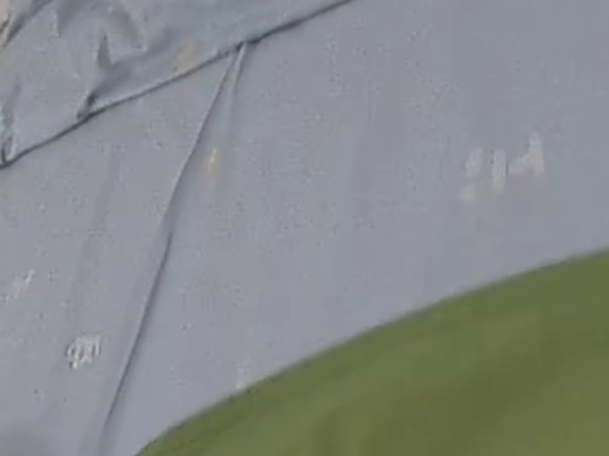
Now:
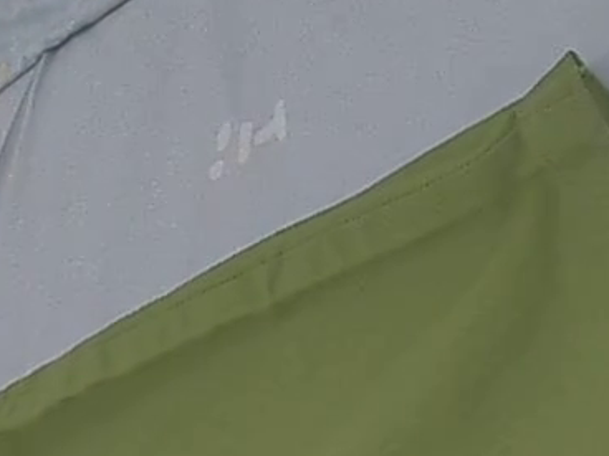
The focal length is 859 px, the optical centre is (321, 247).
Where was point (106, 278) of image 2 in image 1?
[337, 281]
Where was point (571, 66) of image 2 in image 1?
out of view
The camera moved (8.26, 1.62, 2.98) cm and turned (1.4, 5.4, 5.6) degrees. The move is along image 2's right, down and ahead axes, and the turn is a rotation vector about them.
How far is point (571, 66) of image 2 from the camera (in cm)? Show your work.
In image 1: out of view, so can't triangulate
Depth ≈ 27.3 cm
